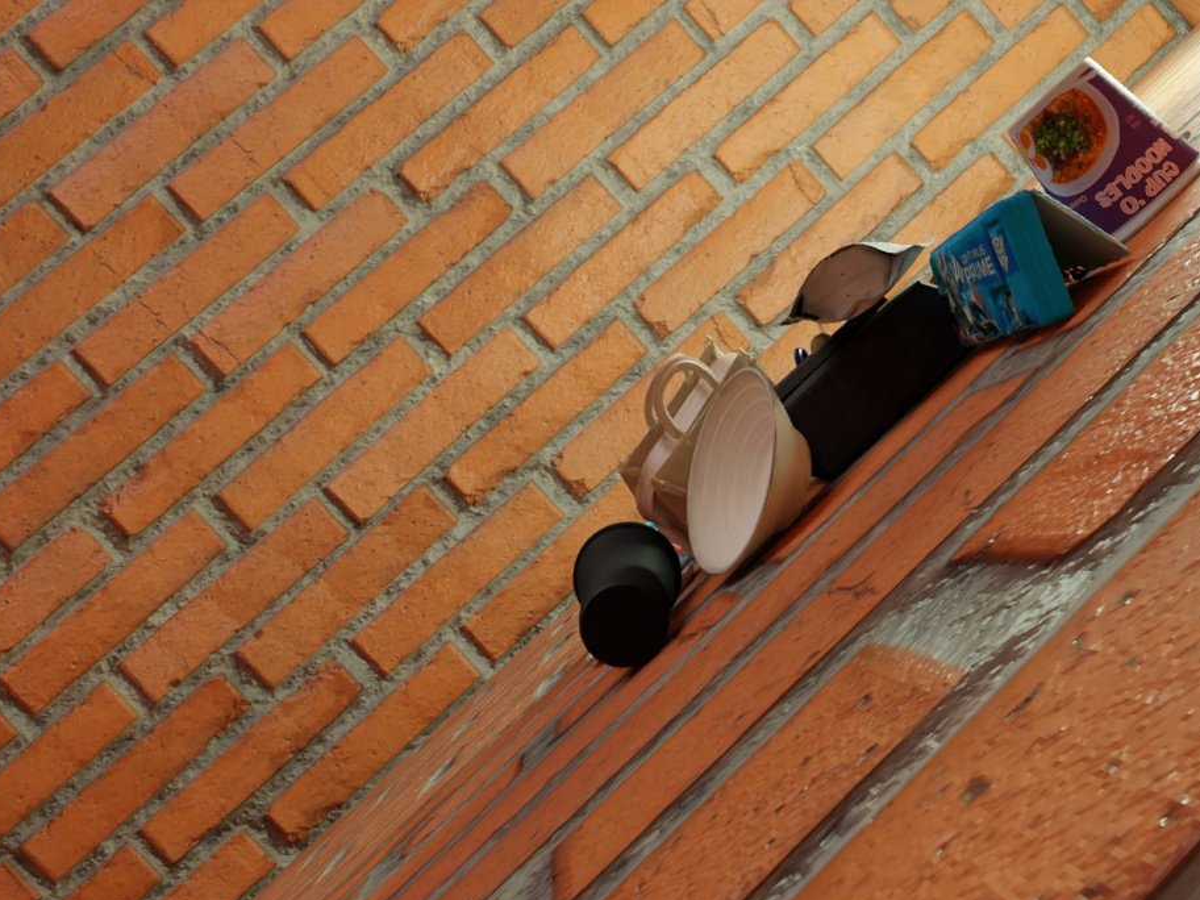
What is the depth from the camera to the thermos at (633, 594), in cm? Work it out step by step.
Edge pixels: (627, 521), (627, 667)
Physical size parallel to the image plane ≈ 13.1 cm
Size in pixels = 667 - 521 = 146 px
Focal length ≈ 1210 px
Depth = focal length · physical size / size in pixels = 1210 · 13.1 / 146 = 108.6 cm
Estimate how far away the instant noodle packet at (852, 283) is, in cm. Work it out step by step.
Edge pixels: (779, 324), (924, 246)
Physical size parallel to the image plane ≈ 15.4 cm
Size in pixels = √((924 - 779)² + (324 - 246)²) = 165 px
Depth = focal length · physical size / size in pixels = 1210 · 15.4 / 165 = 112.9 cm
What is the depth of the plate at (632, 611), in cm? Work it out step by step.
Edge pixels: (630, 566), (630, 668)
Physical size parallel to the image plane ≈ 10.9 cm
Size in pixels = 668 - 566 = 102 px
Depth = focal length · physical size / size in pixels = 1210 · 10.9 / 102 = 129.3 cm
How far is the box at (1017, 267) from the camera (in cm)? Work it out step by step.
Edge pixels: (961, 342), (1104, 230)
Physical size parallel to the image plane ≈ 13.8 cm
Size in pixels = √((1104 - 961)² + (342 - 230)²) = 182 px
Depth = focal length · physical size / size in pixels = 1210 · 13.8 / 182 = 91.7 cm
